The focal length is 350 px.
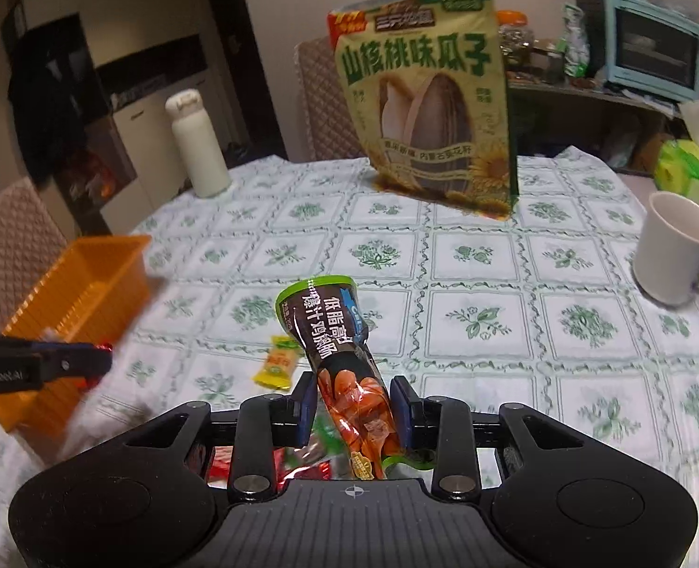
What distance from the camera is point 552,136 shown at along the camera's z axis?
41.07 inches

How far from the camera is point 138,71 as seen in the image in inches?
72.01

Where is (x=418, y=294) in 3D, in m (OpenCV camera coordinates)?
(0.060, 0.009, 0.304)

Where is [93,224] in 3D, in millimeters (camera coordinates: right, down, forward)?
(-1574, -383, 1720)

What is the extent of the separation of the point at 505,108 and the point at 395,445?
306 mm

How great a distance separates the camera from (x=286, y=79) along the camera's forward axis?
3.905 feet

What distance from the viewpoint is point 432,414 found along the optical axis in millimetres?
93

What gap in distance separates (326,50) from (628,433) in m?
1.139

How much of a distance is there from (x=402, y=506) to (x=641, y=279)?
0.339 m

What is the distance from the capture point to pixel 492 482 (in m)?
0.169

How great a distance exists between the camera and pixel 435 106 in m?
0.317

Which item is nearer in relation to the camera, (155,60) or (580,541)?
(580,541)

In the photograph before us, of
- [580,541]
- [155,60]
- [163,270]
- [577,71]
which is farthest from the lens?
[155,60]

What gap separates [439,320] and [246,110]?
323.2 centimetres

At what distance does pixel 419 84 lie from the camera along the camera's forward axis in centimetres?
30.8

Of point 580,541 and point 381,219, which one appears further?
point 381,219

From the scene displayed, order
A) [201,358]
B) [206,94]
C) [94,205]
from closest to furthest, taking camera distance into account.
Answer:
[201,358]
[94,205]
[206,94]

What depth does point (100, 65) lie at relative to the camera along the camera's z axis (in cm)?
145.1

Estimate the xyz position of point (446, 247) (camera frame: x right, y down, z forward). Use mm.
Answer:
(98, -38, 345)

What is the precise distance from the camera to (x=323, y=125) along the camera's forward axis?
1062mm

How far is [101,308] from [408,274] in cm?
31.1

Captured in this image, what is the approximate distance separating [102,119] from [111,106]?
172mm

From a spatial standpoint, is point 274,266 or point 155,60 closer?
point 274,266
